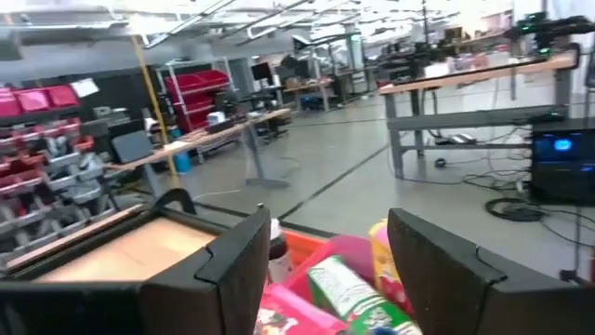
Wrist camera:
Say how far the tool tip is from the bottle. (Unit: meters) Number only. 0.245
